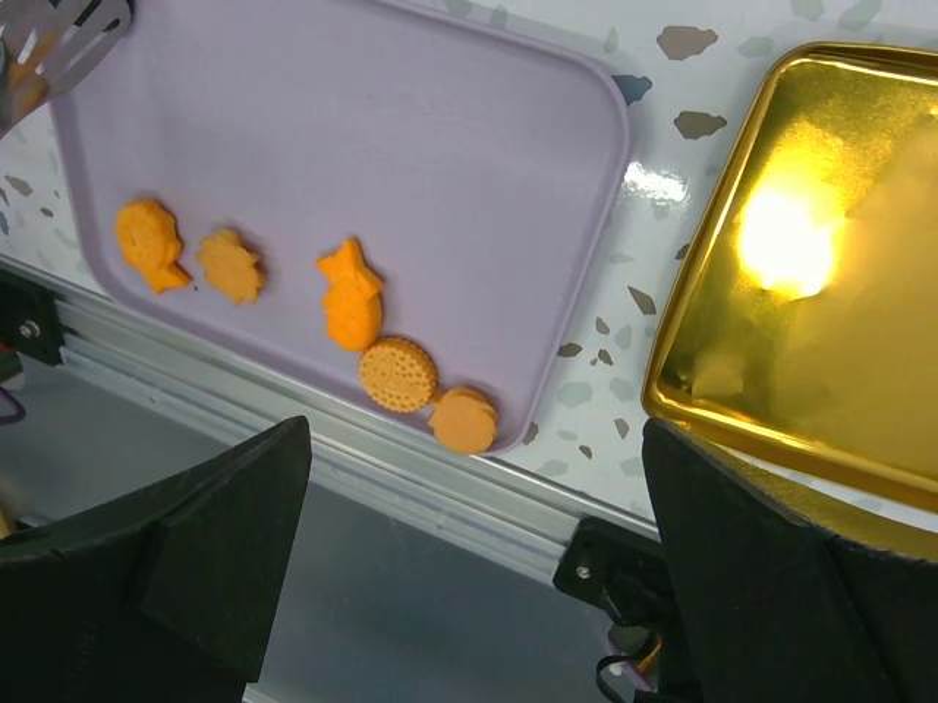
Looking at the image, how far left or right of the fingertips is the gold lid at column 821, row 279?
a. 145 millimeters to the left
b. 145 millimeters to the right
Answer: b
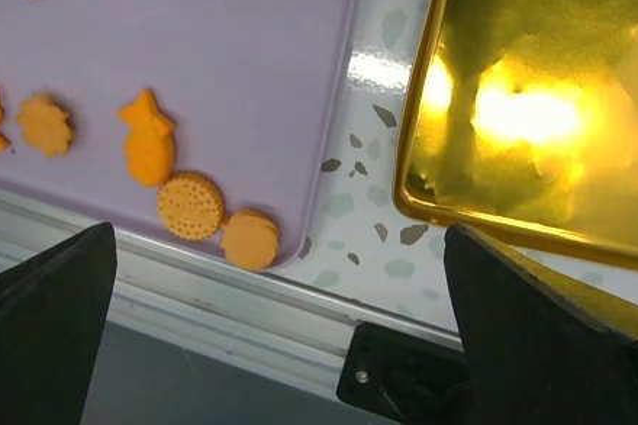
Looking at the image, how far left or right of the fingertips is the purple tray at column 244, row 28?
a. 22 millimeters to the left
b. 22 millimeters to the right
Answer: a
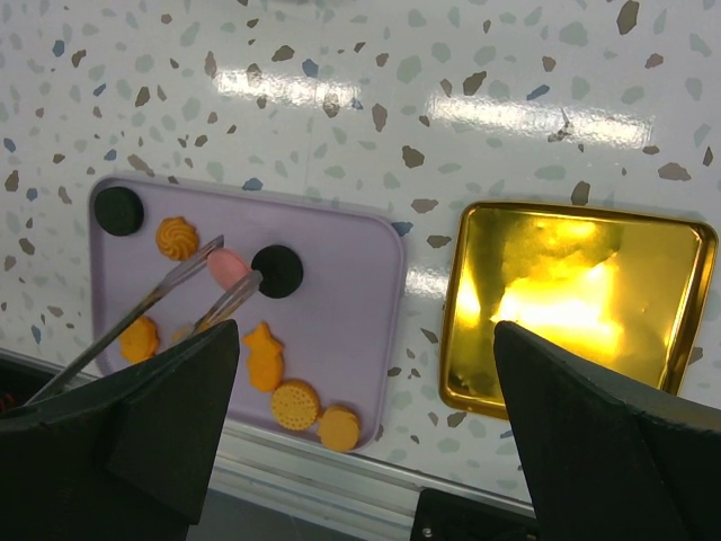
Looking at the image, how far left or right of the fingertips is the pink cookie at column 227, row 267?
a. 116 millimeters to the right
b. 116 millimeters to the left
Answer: b
